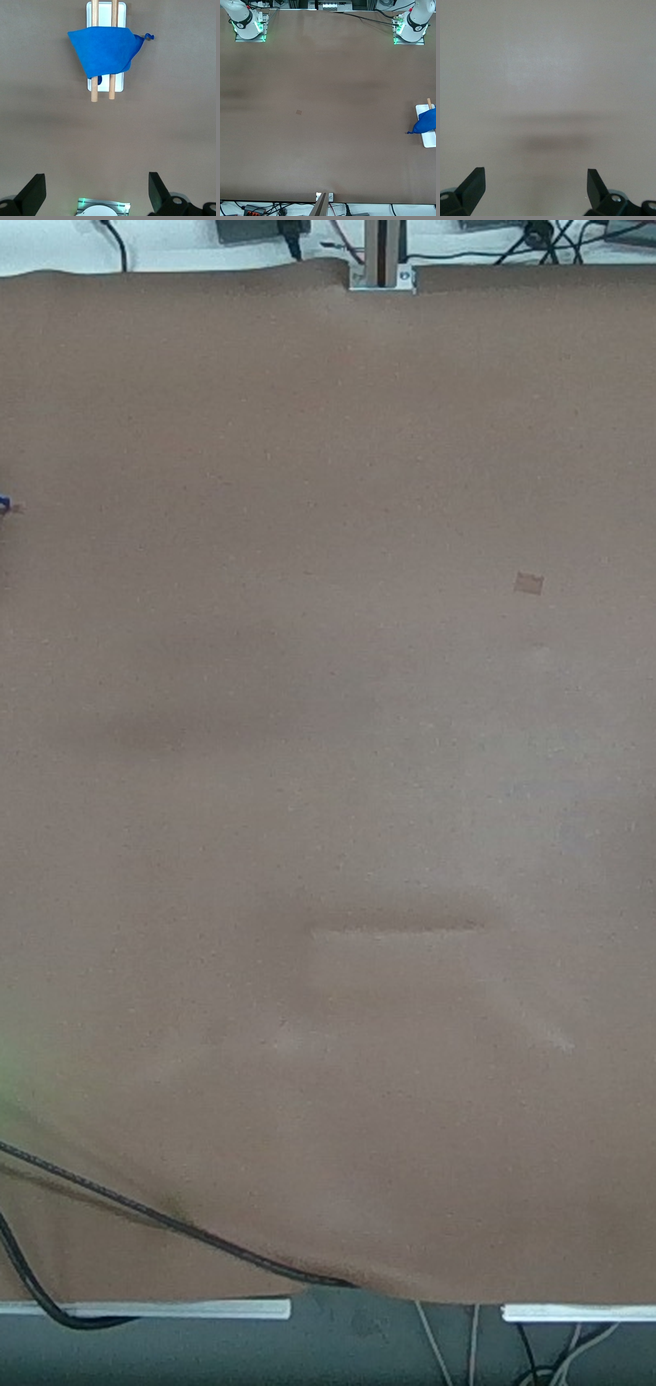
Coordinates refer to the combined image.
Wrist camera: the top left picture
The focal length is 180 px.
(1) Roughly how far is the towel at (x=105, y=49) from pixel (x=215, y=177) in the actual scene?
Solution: 585 mm.
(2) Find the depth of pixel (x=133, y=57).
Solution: 457 mm.
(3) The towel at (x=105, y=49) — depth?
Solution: 366 mm.
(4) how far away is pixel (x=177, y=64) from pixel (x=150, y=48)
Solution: 93 mm.
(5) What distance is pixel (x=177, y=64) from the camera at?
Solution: 504 mm.
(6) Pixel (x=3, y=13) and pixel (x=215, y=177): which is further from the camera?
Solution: Pixel (x=215, y=177).
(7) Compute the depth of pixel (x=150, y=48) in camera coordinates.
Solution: 494 mm.
